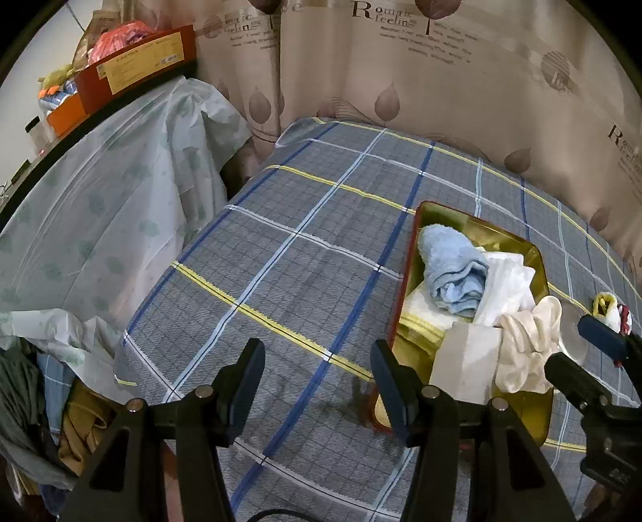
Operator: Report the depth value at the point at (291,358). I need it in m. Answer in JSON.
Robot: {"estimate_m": 0.209}
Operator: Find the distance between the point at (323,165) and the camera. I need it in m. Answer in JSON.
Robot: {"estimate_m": 0.367}
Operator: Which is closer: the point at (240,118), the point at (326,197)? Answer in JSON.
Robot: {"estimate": "point at (326,197)"}
